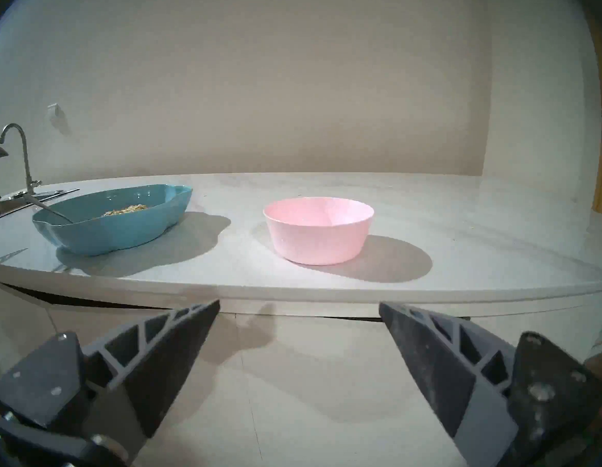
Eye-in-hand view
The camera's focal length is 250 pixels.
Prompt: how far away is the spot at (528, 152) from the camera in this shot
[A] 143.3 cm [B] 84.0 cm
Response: B

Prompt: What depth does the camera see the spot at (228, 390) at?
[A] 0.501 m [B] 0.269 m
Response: B

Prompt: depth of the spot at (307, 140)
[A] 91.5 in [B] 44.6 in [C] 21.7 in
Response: B

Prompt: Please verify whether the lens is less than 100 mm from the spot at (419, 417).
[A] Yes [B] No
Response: B

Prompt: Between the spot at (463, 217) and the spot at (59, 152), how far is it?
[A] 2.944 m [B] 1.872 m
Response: B

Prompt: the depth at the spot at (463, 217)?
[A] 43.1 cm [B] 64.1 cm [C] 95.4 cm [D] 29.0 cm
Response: A

